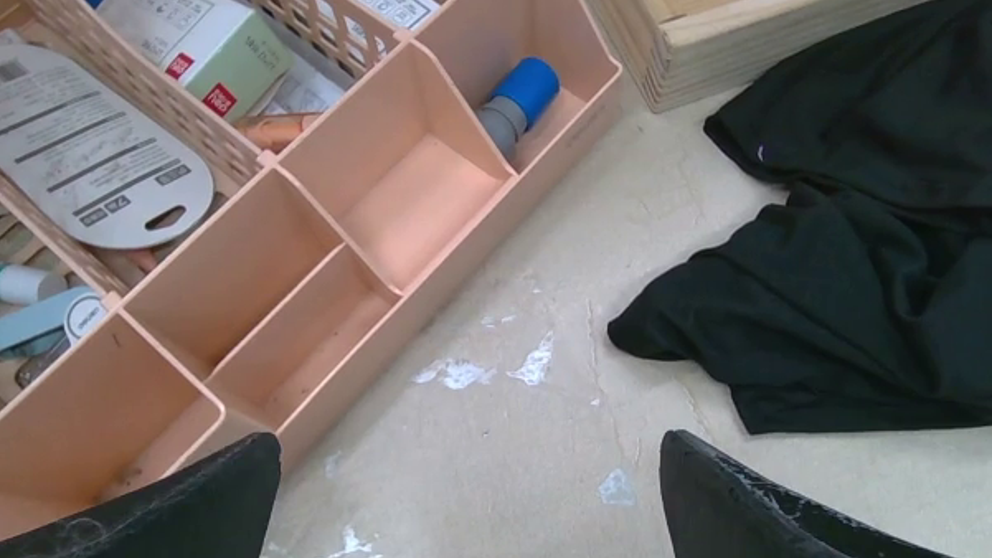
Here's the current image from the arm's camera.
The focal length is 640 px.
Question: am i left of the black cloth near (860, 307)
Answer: Yes

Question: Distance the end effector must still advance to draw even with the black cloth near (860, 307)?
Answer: 4.6 in

